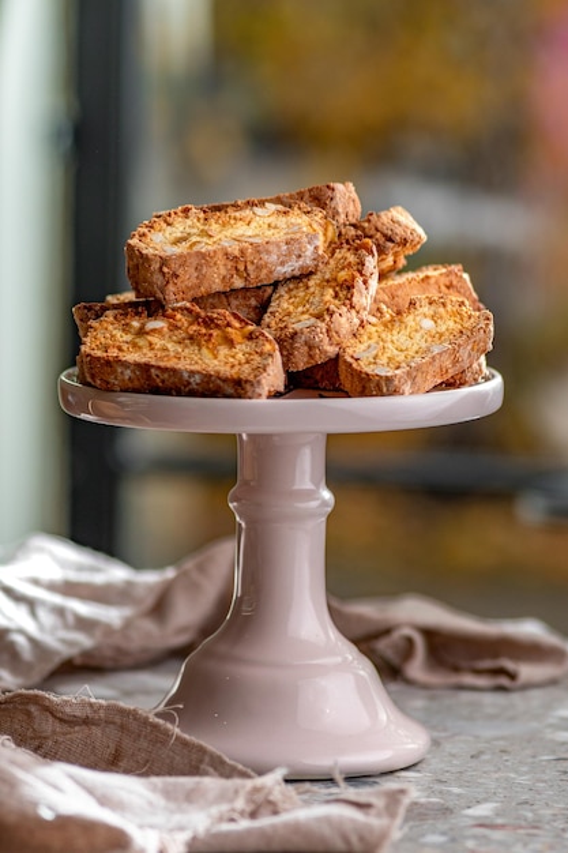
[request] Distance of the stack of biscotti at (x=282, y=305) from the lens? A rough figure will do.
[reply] around 92 centimeters
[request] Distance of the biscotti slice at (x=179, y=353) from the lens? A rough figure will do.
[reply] around 90 centimeters
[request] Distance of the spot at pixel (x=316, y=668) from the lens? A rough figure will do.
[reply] around 94 centimeters
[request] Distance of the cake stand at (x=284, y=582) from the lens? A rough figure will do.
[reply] around 95 centimeters
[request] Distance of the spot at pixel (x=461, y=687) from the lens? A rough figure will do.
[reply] around 108 centimeters
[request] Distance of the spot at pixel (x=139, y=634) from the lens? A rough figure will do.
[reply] around 111 centimeters
